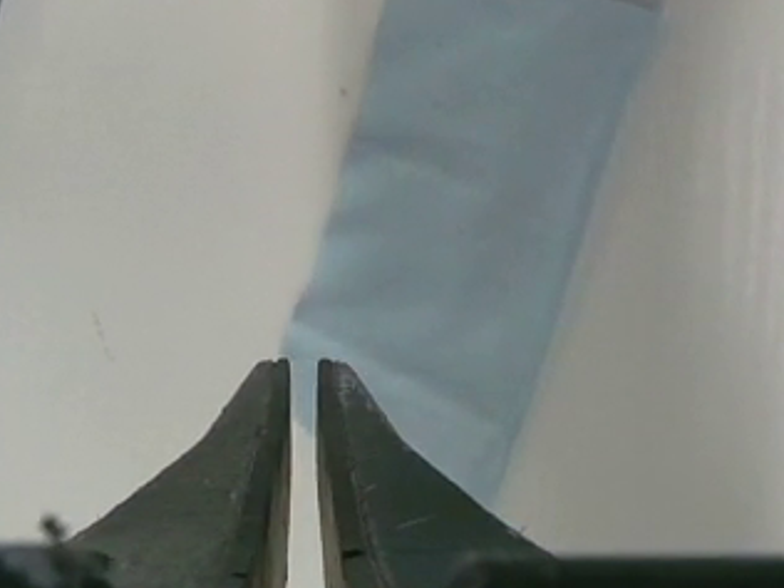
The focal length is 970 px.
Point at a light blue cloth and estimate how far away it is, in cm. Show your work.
Pixel: (504, 70)
Edges: (344, 177), (573, 257)
Size in pixels = √((573 − 344)² + (257 − 177)²) = 243 px
Actual size ≈ 6.4 cm
Distance = focal length × actual size ÷ size in pixels = 970 × 6.4 ÷ 243 = 25.5 cm
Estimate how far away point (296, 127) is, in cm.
26.8
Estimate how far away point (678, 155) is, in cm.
22.3
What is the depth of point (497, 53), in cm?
23.7
